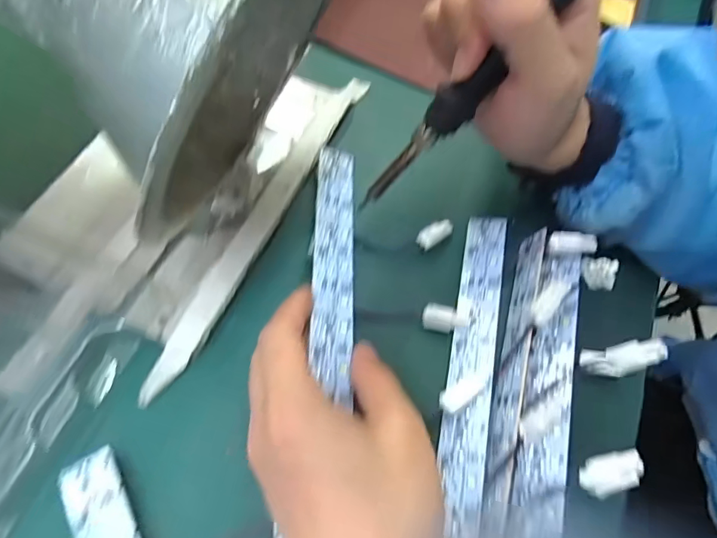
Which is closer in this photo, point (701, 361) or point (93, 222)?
point (93, 222)

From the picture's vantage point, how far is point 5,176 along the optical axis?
275 millimetres

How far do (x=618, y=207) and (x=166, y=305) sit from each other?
0.265m

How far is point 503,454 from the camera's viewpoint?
9.27 inches

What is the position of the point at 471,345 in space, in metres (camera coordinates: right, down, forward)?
(0.065, 0.044, 0.269)

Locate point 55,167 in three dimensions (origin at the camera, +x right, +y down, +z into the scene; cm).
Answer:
(-17.9, -6.0, 27.8)

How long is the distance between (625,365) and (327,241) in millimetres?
171

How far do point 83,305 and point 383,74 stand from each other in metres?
0.275

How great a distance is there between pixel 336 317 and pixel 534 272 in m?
0.126

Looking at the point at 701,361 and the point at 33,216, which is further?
the point at 701,361

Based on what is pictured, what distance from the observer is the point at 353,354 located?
247 millimetres

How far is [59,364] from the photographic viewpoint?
0.247 m

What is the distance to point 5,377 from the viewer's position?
9.71 inches

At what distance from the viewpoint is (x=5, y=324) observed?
10.28 inches

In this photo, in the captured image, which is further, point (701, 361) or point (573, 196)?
point (701, 361)

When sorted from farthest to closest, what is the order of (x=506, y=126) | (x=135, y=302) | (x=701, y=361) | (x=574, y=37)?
(x=701, y=361) → (x=135, y=302) → (x=506, y=126) → (x=574, y=37)

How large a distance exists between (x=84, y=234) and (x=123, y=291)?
4.2 centimetres

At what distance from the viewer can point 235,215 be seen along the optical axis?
29.5cm

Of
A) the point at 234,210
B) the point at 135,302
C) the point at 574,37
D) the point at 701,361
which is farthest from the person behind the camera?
the point at 701,361

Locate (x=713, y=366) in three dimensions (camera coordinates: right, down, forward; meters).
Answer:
(0.290, 0.080, 0.383)

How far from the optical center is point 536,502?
23.0 centimetres

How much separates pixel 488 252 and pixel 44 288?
26.3 cm

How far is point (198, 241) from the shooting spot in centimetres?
29.2
